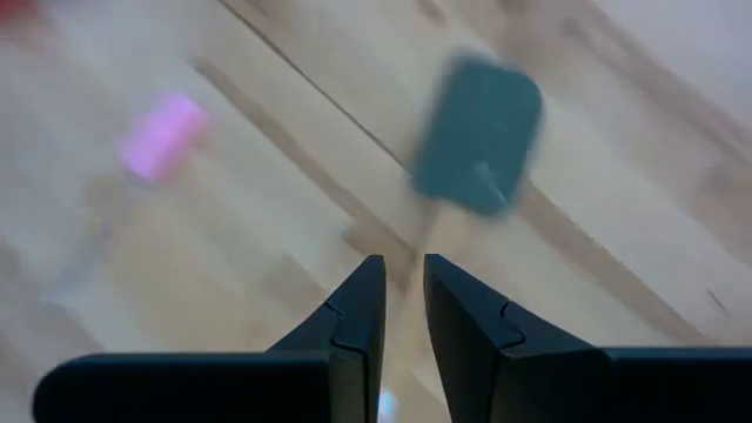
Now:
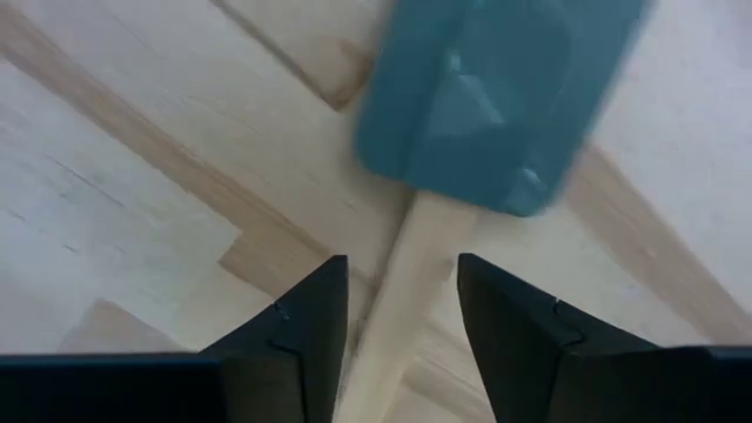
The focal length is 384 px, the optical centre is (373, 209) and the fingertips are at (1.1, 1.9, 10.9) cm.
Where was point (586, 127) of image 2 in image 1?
[524, 165]
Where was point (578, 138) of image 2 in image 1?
[519, 169]
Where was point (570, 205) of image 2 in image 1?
[526, 218]
